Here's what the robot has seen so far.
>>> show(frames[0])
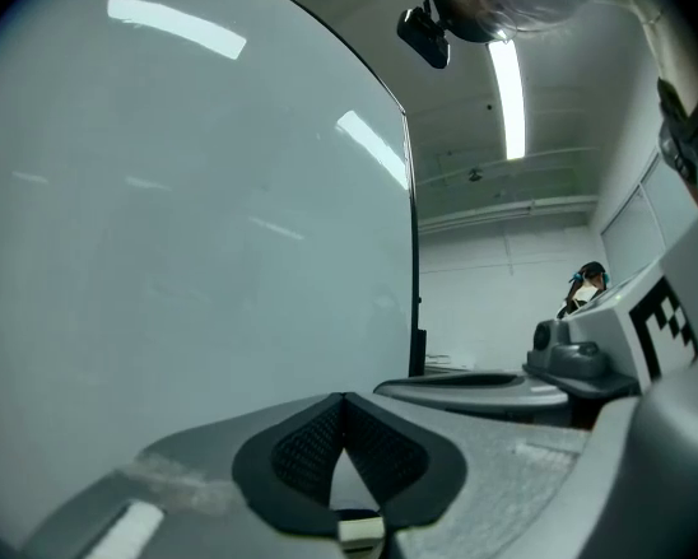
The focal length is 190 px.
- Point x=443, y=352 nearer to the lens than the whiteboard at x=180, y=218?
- no
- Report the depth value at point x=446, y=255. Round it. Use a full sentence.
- From where the picture was taken, point x=446, y=255 is about 10 feet away.
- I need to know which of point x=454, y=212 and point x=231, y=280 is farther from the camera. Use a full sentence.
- Between point x=231, y=280 and point x=454, y=212, the one that lies farther from the camera is point x=454, y=212.
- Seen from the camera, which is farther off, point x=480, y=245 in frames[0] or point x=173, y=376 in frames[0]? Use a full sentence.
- As for point x=480, y=245 in frames[0] and point x=173, y=376 in frames[0], the farther away is point x=480, y=245 in frames[0].
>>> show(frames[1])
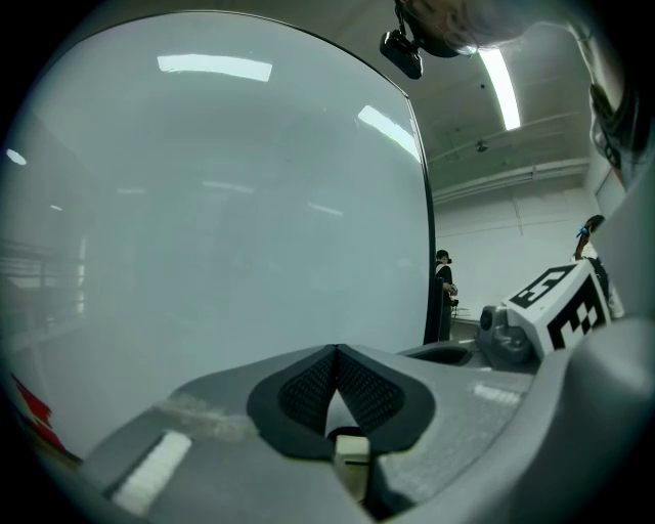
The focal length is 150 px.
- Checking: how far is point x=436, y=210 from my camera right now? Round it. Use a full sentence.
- Point x=436, y=210 appears at a camera distance of 9 feet.
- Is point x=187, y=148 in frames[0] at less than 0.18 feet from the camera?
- no
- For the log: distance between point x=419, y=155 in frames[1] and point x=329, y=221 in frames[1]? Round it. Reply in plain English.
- Straight-line distance, point x=419, y=155 in frames[1] to point x=329, y=221 in frames[1]: 1 foot.
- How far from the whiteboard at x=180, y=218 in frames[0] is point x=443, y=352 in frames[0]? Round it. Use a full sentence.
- distance from point x=443, y=352 in frames[0] to the whiteboard at x=180, y=218 in frames[0] is roughly 11 feet
